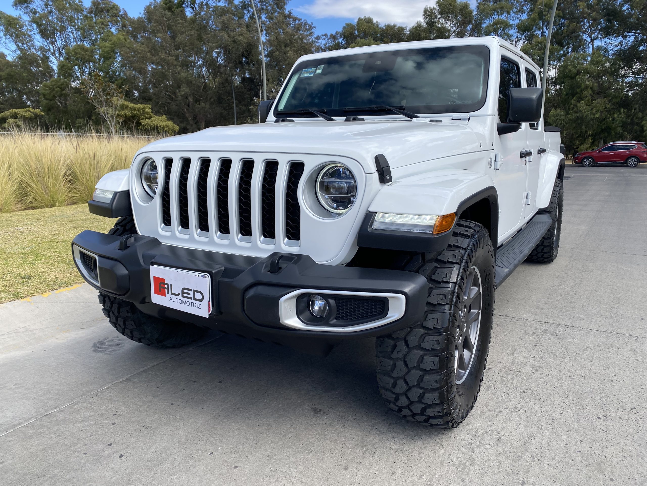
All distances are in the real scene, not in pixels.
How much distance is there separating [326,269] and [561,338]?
221cm

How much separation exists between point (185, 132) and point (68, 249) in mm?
39518

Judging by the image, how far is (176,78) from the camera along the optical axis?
40312mm

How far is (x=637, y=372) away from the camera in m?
2.98

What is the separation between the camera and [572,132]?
1254 inches

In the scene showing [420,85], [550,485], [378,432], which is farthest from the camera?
[420,85]

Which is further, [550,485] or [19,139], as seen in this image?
[19,139]

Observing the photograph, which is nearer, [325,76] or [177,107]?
[325,76]

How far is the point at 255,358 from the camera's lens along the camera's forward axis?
322 cm

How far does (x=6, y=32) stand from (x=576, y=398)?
200ft

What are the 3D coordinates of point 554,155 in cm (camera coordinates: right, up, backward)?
(241, 91, -545)

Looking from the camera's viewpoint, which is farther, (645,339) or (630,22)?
(630,22)

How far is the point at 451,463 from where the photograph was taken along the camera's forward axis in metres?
2.20

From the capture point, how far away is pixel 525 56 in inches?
171

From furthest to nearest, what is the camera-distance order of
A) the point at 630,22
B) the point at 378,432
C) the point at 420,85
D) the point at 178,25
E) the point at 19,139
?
1. the point at 178,25
2. the point at 630,22
3. the point at 19,139
4. the point at 420,85
5. the point at 378,432

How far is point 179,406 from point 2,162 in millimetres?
7922

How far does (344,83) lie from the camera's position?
368 cm

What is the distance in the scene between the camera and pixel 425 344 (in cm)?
213

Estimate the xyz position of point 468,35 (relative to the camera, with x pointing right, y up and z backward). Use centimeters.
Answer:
(1043, 1488, -3756)

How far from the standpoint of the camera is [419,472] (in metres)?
2.14

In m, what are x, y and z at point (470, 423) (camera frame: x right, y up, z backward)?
(0.71, -0.86, -2.51)

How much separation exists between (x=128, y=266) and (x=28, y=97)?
57.1m

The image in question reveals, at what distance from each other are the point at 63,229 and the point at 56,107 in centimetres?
4688
